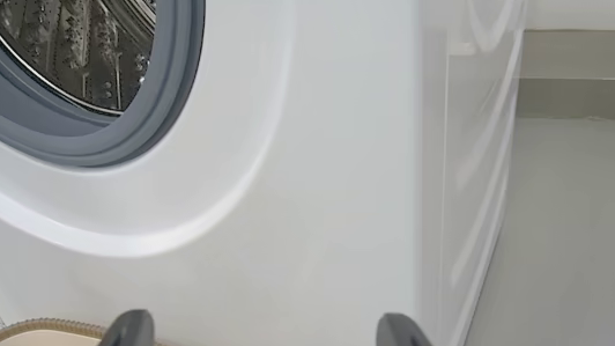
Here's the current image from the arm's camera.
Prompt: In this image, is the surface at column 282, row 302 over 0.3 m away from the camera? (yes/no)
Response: yes

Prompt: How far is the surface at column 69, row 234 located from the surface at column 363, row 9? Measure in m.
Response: 0.337

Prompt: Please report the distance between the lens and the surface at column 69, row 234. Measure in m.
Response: 0.483

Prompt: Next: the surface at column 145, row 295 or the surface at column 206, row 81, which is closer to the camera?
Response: surface at column 206, row 81

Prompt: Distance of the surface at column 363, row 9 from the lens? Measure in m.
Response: 0.276

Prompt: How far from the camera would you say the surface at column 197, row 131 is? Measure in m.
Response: 0.375

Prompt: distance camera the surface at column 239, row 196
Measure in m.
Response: 0.370

